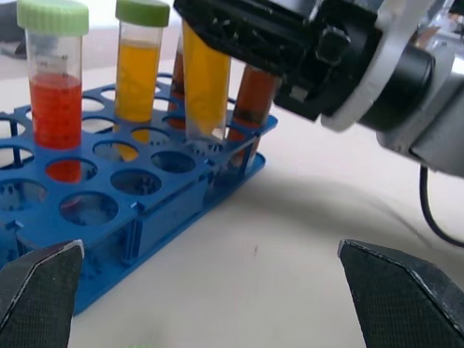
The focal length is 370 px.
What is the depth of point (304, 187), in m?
0.315
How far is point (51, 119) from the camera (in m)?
0.208
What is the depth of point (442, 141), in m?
0.207
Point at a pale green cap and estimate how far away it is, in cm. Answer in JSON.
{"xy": [43, 14], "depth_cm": 17.4}
